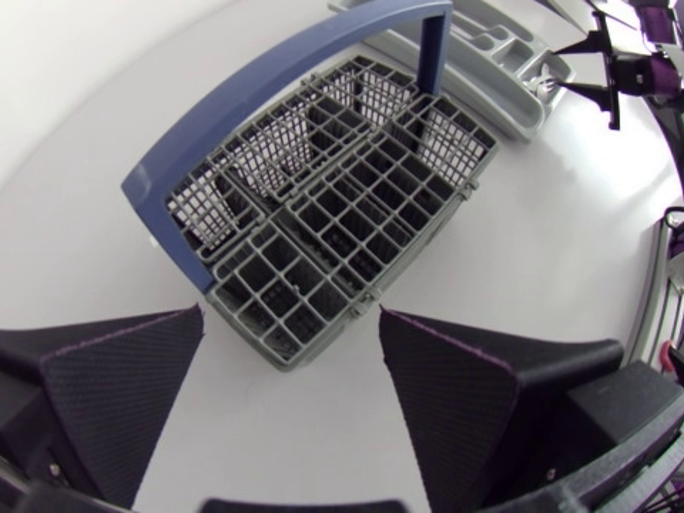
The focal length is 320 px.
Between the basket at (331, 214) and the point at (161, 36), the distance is 57.5 centimeters.
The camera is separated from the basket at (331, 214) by 20.3 centimeters.
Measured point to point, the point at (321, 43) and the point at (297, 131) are 12.2 centimeters apart.
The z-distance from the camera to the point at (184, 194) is 19.7 centimeters.
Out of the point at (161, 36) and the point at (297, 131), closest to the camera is the point at (297, 131).
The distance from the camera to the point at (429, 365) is 7.4 centimeters.
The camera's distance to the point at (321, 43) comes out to 10.6 centimeters.
